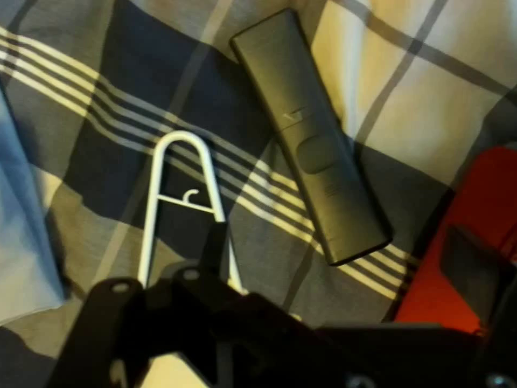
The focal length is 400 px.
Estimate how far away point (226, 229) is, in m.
0.145
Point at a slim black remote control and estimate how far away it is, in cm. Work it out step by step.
Position in the image: (269, 46)
Opposite edges: (260, 22), (363, 255)
Size in pixels = √((363 − 260)² + (255 − 22)²) = 255 px
True size ≈ 18.9 cm
Distance = focal length × true size ÷ size in pixels = 400 × 18.9 ÷ 255 = 29.6 cm
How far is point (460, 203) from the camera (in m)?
0.267
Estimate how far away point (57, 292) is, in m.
0.336
